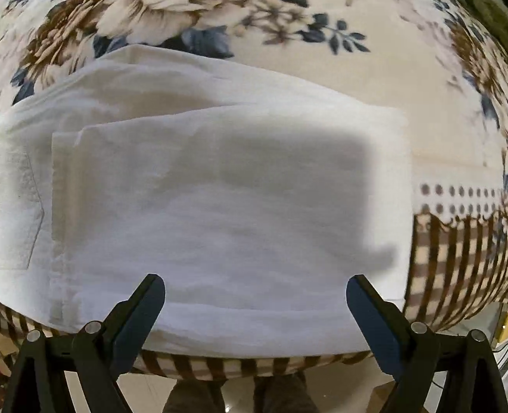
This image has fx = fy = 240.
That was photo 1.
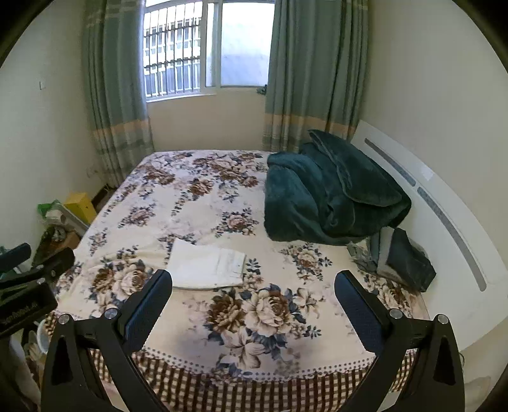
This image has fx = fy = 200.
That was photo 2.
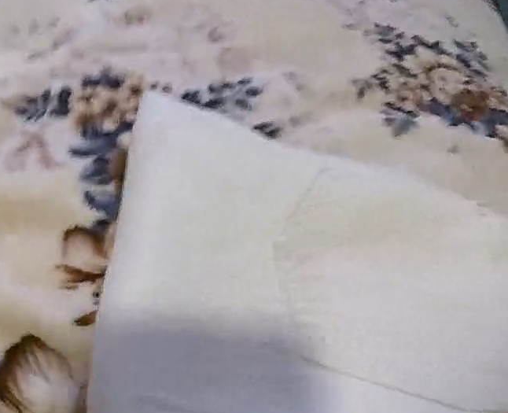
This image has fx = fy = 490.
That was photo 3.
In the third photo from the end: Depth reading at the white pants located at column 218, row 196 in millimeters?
It's 222 millimetres away.

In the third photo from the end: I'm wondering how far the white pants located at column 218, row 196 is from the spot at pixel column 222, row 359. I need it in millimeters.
The distance is about 199 millimetres.

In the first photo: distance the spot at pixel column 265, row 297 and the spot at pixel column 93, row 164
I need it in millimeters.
It's about 226 millimetres.

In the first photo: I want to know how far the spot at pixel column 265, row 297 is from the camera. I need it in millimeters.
Maybe 222 millimetres.

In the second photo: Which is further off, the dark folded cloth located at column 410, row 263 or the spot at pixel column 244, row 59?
The spot at pixel column 244, row 59 is further.

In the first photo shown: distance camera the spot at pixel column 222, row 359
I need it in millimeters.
Maybe 248 millimetres.

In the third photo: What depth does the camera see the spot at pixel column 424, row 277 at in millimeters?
246 millimetres or so.

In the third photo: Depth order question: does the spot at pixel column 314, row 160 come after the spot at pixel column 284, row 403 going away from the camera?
Yes.

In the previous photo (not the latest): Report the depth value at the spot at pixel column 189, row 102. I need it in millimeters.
The camera is 1498 millimetres from the spot at pixel column 189, row 102.

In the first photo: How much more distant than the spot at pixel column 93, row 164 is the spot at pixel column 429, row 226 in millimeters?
Looks like 39 millimetres.

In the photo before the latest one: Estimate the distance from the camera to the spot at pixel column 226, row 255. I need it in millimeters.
Its depth is about 795 millimetres.

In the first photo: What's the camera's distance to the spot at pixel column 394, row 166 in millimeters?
I'd say 226 millimetres.

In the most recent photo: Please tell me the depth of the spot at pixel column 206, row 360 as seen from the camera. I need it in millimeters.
187 millimetres, roughly.

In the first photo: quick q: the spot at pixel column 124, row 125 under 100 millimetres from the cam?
No.

